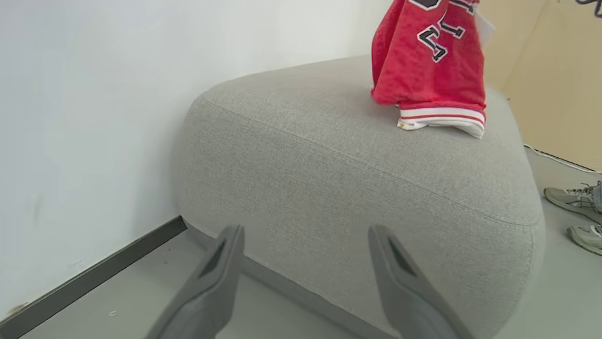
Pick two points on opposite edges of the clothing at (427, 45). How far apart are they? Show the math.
Physical size ≈ 14.3 cm
Endpoints: (373, 39), (481, 51)
Apparent size = sqrt((481 - 373)^2 + (51 - 39)^2) = 109 px
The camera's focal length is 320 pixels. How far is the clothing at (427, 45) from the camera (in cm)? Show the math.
Distance = focal length * physical size / apparent size = 320 * 14.3 / 109 = 42.0 cm
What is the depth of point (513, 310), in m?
0.379
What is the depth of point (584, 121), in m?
1.561
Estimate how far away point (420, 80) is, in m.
0.414
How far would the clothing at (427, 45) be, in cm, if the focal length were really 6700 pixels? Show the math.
Distance = focal length * physical size / apparent size = 6700 * 14.3 / 109 = 879.0 cm
